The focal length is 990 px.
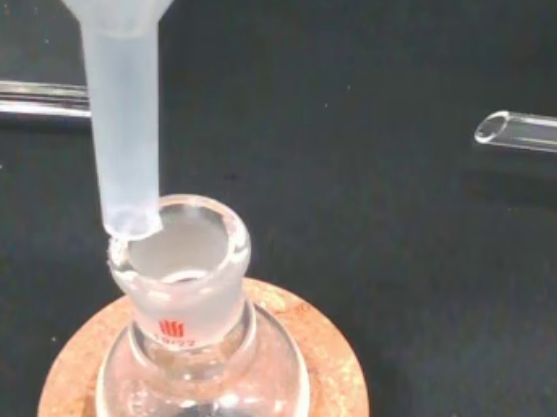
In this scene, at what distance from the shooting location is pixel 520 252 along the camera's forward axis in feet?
1.008

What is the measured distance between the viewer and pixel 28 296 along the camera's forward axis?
11.50 inches

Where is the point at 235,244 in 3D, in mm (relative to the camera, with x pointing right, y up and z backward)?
(-8, -7, -193)

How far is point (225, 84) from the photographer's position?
1.164 feet

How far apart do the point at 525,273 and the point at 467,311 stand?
0.97 inches

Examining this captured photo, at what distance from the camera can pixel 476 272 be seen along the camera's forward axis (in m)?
0.302

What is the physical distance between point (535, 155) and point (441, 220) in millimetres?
46

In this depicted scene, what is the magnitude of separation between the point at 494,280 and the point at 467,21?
12.5 cm

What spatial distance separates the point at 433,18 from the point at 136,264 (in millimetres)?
227

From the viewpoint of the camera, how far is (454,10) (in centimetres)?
38.6

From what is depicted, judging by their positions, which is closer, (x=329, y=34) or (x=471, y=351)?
(x=471, y=351)

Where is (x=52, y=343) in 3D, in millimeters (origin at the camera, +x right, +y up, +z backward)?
(-63, -38, -282)

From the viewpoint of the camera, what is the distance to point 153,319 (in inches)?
7.63

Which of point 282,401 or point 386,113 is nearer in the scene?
point 282,401

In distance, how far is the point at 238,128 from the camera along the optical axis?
340mm

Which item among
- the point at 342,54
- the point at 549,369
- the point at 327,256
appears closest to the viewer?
the point at 549,369

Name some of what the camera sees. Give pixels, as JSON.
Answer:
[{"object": "small clear glass round-bottom flask", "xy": [198, 364]}]

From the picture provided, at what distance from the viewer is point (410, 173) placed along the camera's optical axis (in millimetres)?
328
